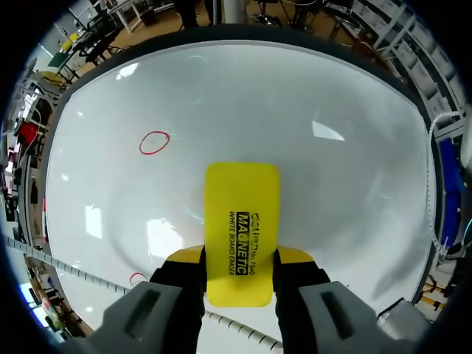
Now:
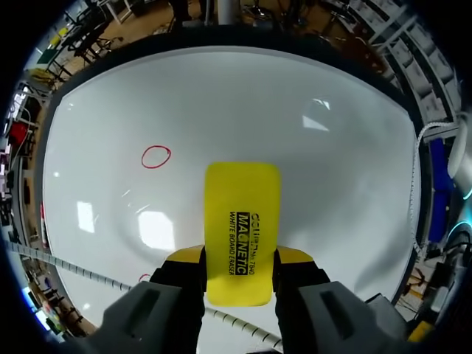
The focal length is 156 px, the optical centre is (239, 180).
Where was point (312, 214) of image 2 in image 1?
[325, 210]
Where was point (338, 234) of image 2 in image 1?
[354, 236]
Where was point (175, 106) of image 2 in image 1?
[178, 94]
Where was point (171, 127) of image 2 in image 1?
[172, 113]
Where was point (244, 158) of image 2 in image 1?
[248, 144]
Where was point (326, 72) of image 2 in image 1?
[332, 66]
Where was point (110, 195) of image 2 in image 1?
[106, 183]
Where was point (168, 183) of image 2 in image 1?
[164, 170]
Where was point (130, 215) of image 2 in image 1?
[122, 205]
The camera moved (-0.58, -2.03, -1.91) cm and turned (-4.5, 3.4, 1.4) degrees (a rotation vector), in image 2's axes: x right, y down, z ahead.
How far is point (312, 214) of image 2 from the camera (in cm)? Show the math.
Same point in image 1: (325, 210)
Lens distortion: too large to triangulate
Estimated depth ≈ 15.0 cm
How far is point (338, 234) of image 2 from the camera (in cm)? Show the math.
Same point in image 1: (354, 236)
Lens distortion: too large to triangulate
Estimated depth ≈ 15.1 cm
